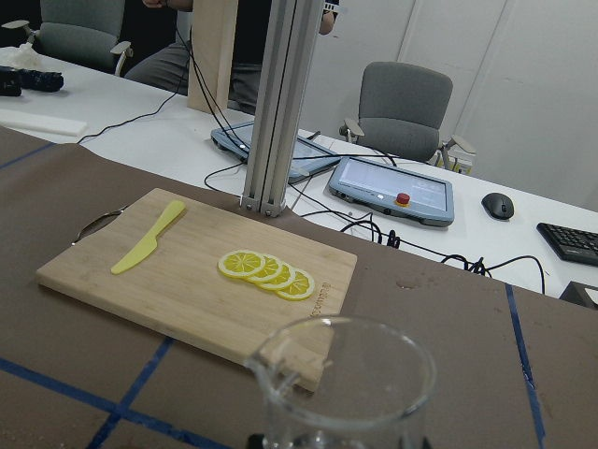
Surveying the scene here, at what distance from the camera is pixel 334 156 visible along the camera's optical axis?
44.72 inches

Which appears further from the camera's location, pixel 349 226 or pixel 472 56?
pixel 472 56

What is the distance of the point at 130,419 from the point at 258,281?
203 mm

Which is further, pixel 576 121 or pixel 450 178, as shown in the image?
pixel 576 121

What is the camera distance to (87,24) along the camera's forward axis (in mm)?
2359

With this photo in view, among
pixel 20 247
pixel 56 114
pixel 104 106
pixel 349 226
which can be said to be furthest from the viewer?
pixel 104 106

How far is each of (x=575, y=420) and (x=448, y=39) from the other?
2.150m

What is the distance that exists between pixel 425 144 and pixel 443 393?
5.630ft

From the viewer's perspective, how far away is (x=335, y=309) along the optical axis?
518 mm

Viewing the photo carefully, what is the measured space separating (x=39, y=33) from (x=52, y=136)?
1.772 metres

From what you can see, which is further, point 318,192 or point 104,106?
point 104,106

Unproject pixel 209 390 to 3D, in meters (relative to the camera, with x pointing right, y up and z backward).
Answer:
(-0.087, -0.161, -0.415)

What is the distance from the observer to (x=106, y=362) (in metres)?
0.419

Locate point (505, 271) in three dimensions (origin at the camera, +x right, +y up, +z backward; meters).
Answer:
(0.421, -0.100, -0.884)

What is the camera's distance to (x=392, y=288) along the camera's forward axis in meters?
0.603

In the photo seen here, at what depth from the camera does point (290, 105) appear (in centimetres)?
59.0

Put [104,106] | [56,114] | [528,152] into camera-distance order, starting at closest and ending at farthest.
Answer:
[56,114], [104,106], [528,152]

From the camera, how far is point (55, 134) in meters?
1.020

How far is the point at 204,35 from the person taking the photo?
122.0 cm

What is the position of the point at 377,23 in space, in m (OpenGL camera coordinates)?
(0.403, 1.044, -2.265)

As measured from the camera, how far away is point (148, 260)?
52.6 centimetres

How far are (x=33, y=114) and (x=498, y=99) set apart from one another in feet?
7.069

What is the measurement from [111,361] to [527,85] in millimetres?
2426
